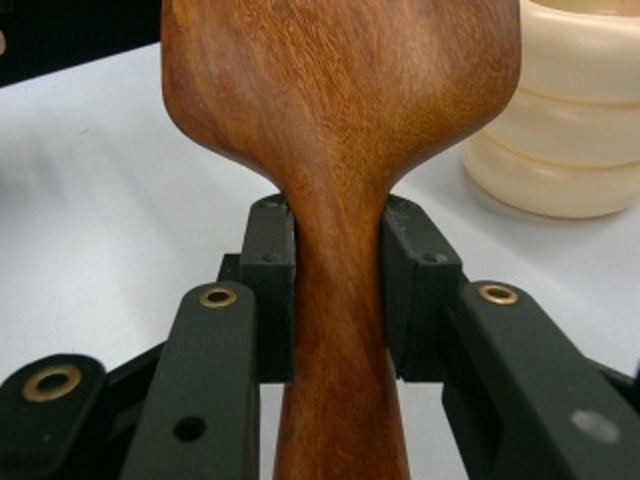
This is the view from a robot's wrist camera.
Q1. please estimate depth for the spot at (299, 345)
Tell me briefly.
A1. The spot at (299, 345) sits about 9.3 centimetres away.

Q2. Camera distance of the spot at (593, 195)? Tell me briefly.
A2. The spot at (593, 195) sits about 22.0 centimetres away.

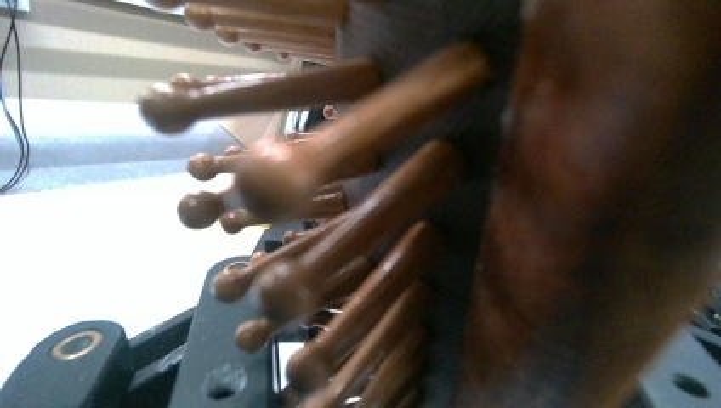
Q3. please estimate depth for the spot at (41, 203)
Tell me briefly.
A3. The spot at (41, 203) sits about 35.7 centimetres away.

Q4. Camera distance of the spot at (99, 113)? Tell me briefly.
A4. The spot at (99, 113) sits about 133.1 centimetres away.

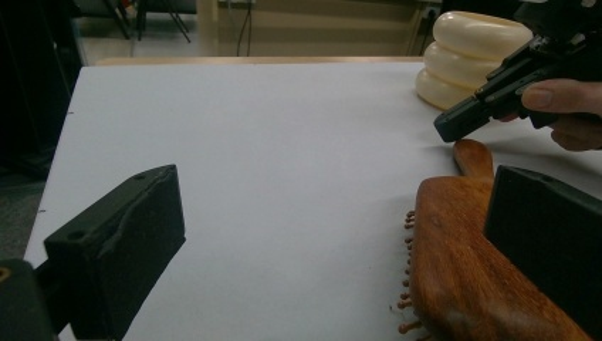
Q5. please estimate depth for the spot at (247, 296)
Tell me briefly.
A5. The spot at (247, 296) sits about 14.0 centimetres away.

Q6. Camera distance of the spot at (598, 188)? Tell me briefly.
A6. The spot at (598, 188) sits about 25.8 centimetres away.

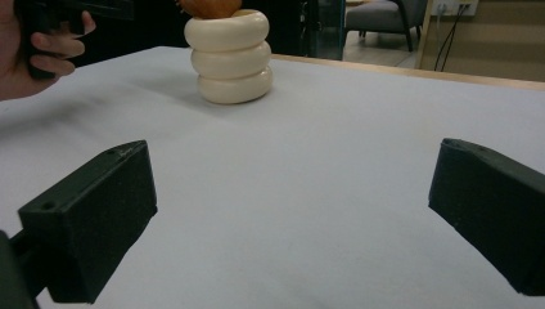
Q7. please estimate depth for the spot at (486, 294)
Tell me briefly.
A7. The spot at (486, 294) sits about 13.6 centimetres away.

Q8. Camera distance of the spot at (120, 49)? Tell me briefly.
A8. The spot at (120, 49) sits about 86.0 centimetres away.

